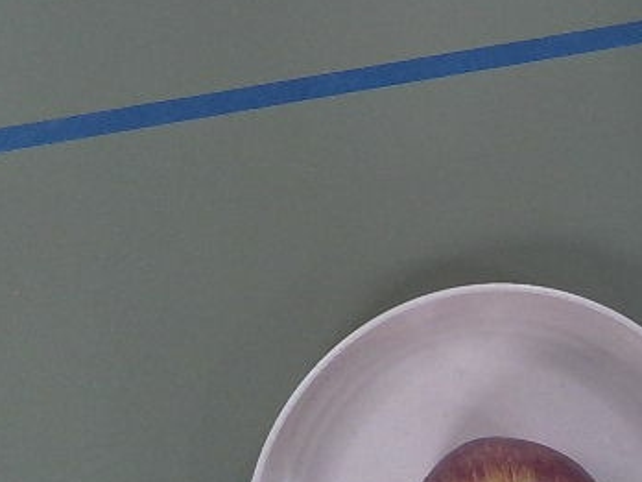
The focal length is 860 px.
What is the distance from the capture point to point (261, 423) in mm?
364

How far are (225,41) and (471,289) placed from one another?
0.149 metres

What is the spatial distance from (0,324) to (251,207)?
0.369 feet

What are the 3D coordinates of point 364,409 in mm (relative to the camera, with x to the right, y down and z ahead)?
(18, 68, 355)

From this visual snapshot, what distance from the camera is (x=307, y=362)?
1.196ft

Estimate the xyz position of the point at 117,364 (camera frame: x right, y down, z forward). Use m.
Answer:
(-0.083, 0.051, 0.368)

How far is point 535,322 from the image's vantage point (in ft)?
1.137

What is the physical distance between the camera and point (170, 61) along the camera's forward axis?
14.63 inches

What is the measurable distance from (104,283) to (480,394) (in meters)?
0.163

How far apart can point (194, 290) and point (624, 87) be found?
20.5 centimetres

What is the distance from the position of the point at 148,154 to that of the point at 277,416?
4.83 inches

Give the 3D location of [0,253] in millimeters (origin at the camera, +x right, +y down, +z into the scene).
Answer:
(-132, 5, 372)

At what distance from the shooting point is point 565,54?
365 mm

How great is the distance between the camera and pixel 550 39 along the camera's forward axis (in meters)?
0.365

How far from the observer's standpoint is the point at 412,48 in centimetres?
36.8

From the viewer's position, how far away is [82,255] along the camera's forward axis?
1.214ft

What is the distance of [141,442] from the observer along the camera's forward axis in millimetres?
366

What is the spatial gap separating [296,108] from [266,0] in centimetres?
4.9
